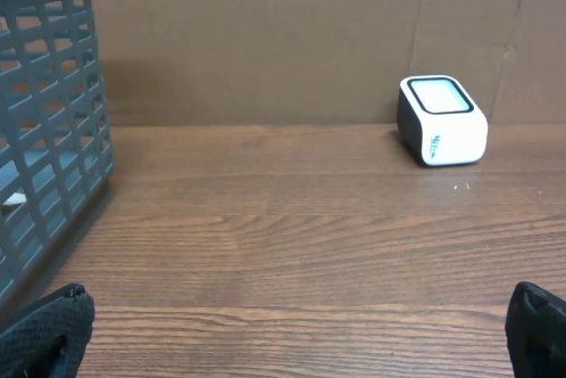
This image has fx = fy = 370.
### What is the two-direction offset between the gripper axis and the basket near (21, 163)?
Go 0.197 m to the left and 0.038 m down.

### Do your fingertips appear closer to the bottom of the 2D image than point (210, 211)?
Yes.

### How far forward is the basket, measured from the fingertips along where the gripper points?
Estimated 0.172 m.

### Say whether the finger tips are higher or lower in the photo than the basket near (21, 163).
In the photo, the finger tips appear lower than the basket near (21, 163).

